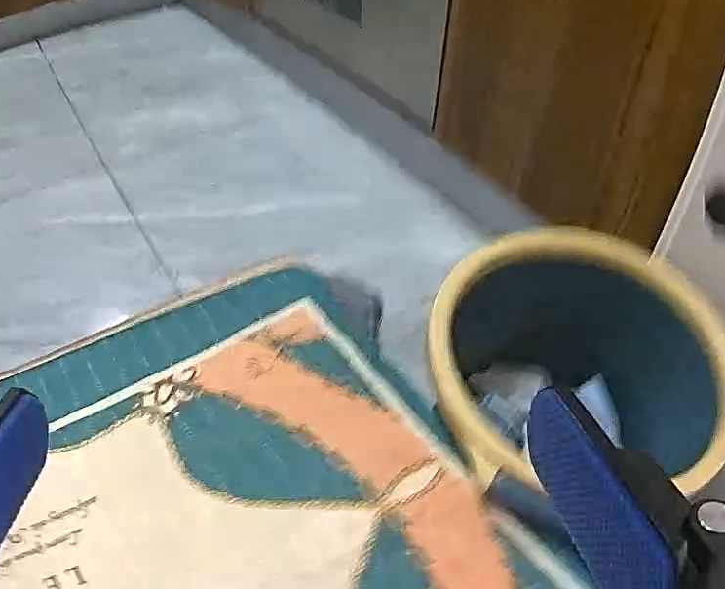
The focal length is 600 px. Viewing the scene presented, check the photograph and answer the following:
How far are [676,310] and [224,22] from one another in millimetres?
1288

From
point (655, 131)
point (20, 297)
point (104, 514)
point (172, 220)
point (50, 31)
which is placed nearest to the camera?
point (104, 514)

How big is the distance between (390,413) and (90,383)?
0.689 feet

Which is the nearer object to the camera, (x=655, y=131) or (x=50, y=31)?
(x=655, y=131)

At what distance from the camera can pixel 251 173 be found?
97.9cm

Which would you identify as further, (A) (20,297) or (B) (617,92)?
(A) (20,297)

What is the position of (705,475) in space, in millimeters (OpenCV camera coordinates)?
(232, 125, 342)

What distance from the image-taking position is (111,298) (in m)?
0.754

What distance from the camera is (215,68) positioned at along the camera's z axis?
1.252 meters

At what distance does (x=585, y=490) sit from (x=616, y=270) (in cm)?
44.9

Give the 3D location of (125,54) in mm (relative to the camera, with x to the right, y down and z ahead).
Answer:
(-571, -582, 1296)

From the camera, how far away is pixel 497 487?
1.131 feet

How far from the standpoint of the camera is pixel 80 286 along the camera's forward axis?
764mm

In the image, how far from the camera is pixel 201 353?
0.420 m

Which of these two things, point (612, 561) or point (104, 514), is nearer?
point (612, 561)

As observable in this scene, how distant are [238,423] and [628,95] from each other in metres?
0.524

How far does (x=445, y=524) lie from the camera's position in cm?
34.7

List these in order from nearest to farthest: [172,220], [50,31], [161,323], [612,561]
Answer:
[612,561] < [161,323] < [172,220] < [50,31]

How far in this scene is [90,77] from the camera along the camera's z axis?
1.205 metres

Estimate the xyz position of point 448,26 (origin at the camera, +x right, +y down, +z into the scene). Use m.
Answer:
(0.128, -0.367, 0.772)

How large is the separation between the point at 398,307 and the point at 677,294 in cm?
39.8

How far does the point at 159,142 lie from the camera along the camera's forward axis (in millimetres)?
1023

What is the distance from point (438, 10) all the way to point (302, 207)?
366 millimetres
